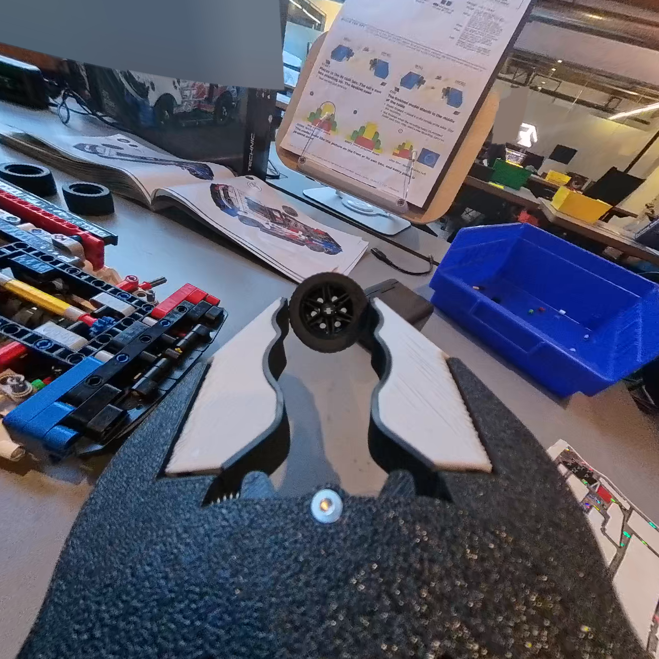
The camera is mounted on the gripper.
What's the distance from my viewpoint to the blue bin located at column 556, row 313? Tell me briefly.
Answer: It's about 19.0 inches away.
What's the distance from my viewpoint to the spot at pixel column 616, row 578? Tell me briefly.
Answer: It's about 6.9 inches away.
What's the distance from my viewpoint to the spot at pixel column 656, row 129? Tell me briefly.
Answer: It's about 161.5 inches away.
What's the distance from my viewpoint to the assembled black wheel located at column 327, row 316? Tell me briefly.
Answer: It's about 5.7 inches away.
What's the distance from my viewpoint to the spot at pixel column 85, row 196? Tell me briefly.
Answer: It's about 11.9 inches away.
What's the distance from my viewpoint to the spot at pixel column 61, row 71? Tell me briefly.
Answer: It's about 21.8 inches away.
